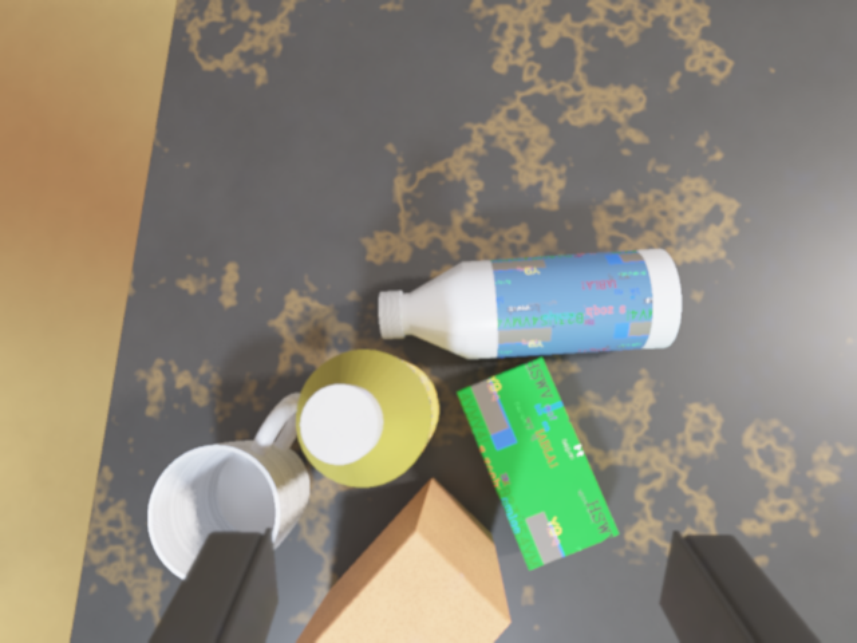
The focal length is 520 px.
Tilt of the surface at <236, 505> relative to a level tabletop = 0 degrees
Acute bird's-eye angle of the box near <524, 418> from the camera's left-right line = 68 degrees
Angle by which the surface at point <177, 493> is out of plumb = 2 degrees
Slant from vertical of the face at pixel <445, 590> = 90 degrees
